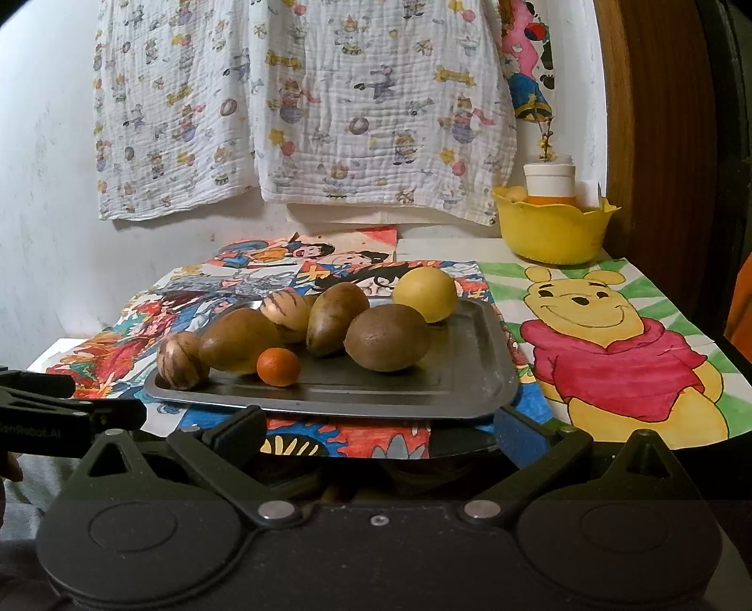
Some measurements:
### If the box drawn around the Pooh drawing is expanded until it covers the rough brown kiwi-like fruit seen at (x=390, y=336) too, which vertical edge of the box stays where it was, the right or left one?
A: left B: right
B: right

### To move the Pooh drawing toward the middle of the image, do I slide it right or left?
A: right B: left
B: left

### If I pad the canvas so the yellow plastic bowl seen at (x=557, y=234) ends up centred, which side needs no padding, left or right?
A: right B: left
B: left

